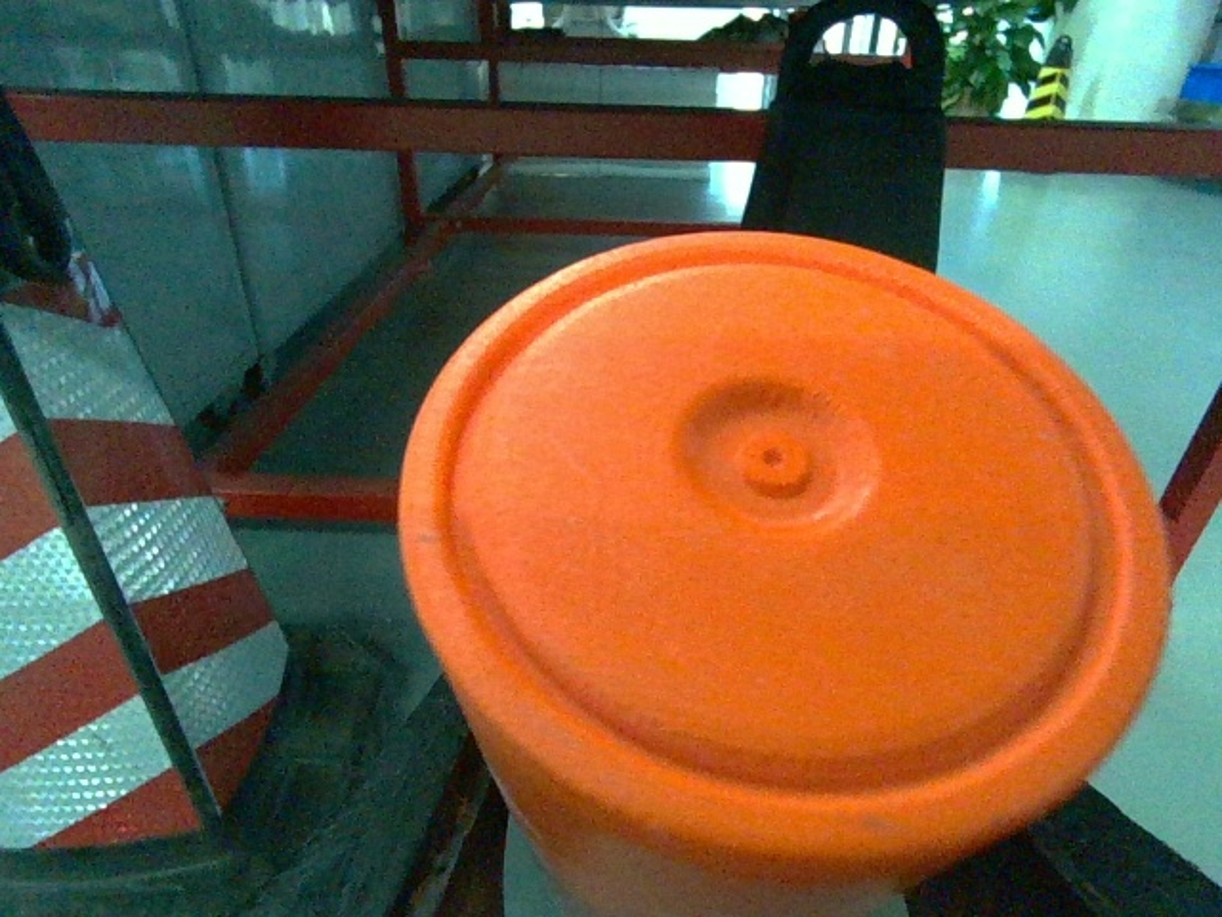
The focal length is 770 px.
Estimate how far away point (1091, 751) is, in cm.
5.9
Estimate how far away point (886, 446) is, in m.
0.060
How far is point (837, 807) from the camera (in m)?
0.060
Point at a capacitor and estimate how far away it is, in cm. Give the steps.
Location: (776, 554)
Endpoints: (628, 245), (938, 865)
Span in the image = sqrt((938 - 628)**2 + (865 - 245)**2) = 693 px
Physical span ~ 5.6 cm
Distance from the camera = focal length * physical span / span in the image = 770 * 5.6 / 693 = 6.2 cm
